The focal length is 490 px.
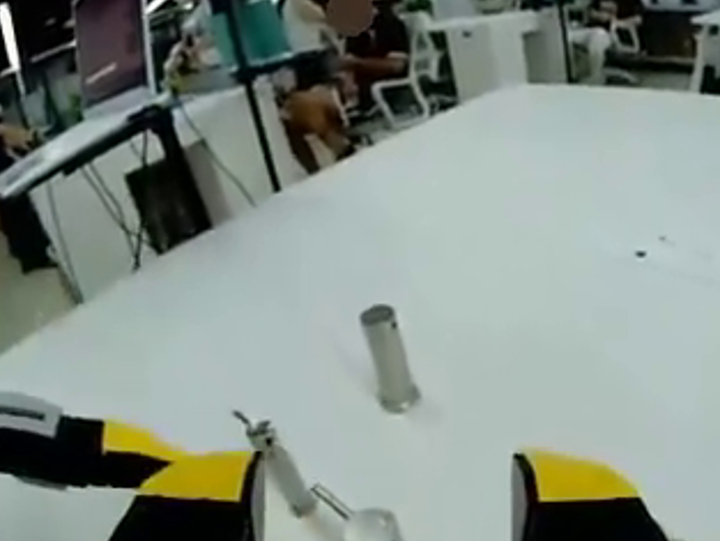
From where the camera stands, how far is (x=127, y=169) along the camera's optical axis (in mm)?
1877

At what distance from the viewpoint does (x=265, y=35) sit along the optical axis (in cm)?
164.6

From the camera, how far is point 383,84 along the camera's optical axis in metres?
2.27

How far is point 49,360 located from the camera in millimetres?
415

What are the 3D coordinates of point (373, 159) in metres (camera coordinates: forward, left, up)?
(0.709, -0.021, 0.163)

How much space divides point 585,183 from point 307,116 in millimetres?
1922

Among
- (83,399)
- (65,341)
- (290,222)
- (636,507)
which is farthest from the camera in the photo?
(290,222)

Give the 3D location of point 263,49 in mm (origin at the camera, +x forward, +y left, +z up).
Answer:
(1671, 364, 821)

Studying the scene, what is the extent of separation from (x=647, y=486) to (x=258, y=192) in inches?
82.76

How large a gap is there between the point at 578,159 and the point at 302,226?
1.127 feet

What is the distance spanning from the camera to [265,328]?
0.39m

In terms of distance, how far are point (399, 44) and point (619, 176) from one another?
2.10 meters

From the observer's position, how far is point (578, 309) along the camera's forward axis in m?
0.32

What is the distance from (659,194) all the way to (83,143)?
643mm

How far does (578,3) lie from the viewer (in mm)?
3563

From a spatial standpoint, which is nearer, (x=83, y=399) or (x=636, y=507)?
(x=636, y=507)

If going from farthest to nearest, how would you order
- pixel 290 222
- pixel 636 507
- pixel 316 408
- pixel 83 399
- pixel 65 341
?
1. pixel 290 222
2. pixel 65 341
3. pixel 83 399
4. pixel 316 408
5. pixel 636 507

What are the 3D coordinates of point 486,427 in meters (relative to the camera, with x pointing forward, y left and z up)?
(0.254, -0.069, -0.087)

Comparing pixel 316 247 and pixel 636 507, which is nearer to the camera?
pixel 636 507

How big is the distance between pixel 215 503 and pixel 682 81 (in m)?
4.80

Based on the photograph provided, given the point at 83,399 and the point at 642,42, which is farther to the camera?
the point at 642,42

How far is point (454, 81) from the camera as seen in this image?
11.296 ft

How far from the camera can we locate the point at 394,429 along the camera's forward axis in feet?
0.89
